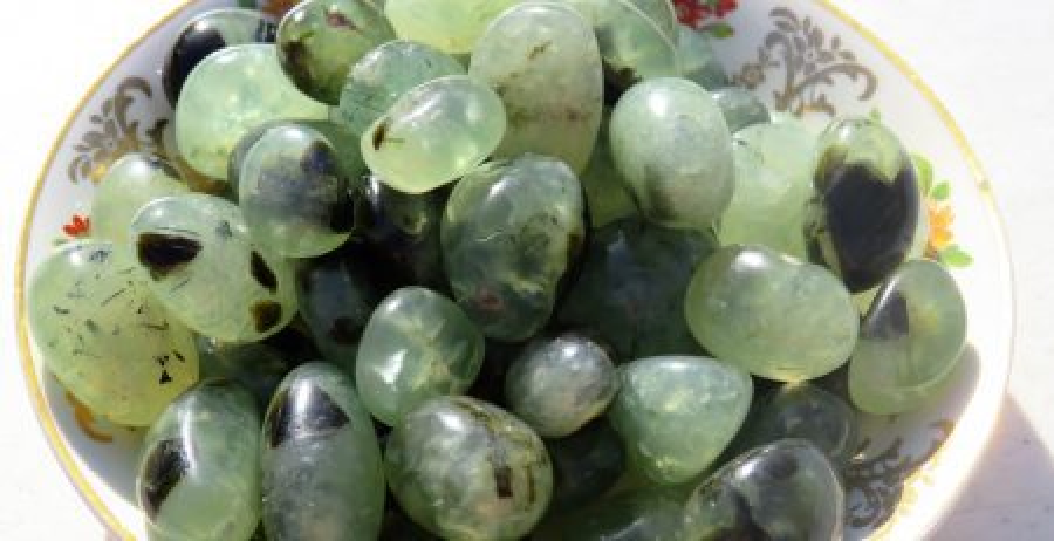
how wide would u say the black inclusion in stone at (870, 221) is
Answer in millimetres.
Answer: 13
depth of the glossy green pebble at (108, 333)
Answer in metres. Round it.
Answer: 0.25
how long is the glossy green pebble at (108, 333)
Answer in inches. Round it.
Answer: 1
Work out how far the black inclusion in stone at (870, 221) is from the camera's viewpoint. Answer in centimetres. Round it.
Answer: 25
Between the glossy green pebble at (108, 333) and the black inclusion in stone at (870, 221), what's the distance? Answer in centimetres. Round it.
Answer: 10
